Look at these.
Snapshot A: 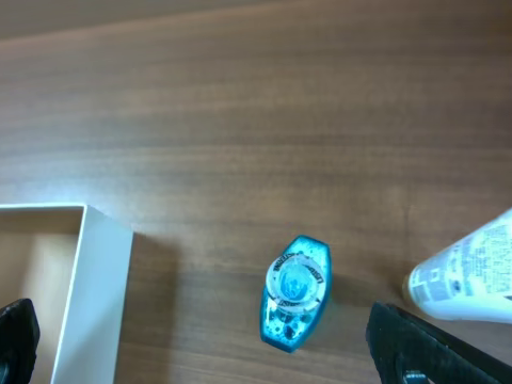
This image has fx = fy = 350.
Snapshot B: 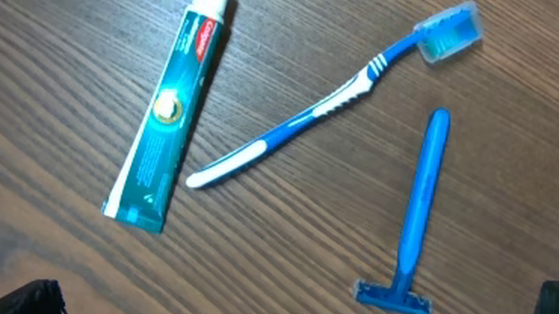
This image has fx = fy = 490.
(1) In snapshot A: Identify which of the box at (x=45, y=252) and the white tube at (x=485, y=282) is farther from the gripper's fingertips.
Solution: The box.
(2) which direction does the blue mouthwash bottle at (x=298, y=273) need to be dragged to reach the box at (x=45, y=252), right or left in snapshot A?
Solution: Left.
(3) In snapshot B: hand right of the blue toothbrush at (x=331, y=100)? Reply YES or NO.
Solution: NO.
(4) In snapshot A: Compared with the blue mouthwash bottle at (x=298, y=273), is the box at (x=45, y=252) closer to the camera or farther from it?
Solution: Farther.
